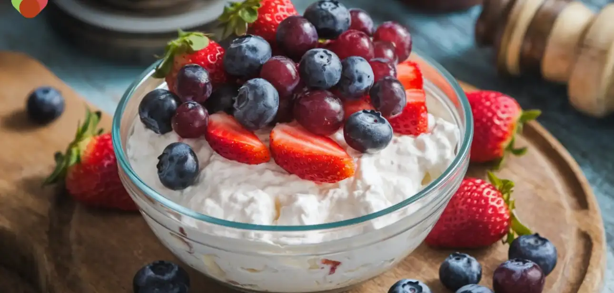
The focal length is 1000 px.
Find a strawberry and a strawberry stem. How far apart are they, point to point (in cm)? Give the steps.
Strawberry: pixel (478, 216), depth: about 37.7 cm
Strawberry stem: pixel (510, 206), depth: about 38.7 cm
Gap across the image: about 1.5 cm
Depth gap = 38.7 - 37.7 = 1.0 cm
Total distance = sqrt(gap across the image^2 + depth gap^2) = sqrt(1.5^2 + 1.0^2) = 1.8 cm
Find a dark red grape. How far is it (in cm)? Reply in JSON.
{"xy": [319, 112], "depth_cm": 33.6}
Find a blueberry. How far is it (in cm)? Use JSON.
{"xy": [256, 103], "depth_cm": 33.5}
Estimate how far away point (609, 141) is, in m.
0.477
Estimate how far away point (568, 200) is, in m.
0.413
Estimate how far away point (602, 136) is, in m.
0.481
